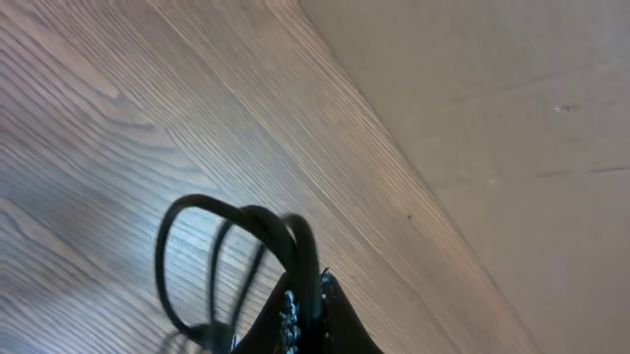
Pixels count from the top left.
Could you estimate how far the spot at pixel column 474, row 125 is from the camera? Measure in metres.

0.425 m

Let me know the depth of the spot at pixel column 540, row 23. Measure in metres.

0.305 m

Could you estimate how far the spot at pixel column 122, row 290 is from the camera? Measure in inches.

11.2 in

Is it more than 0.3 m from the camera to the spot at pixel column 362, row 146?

yes

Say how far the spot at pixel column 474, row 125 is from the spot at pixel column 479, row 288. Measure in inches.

14.9 in

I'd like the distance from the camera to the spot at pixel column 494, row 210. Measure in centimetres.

51.9 cm

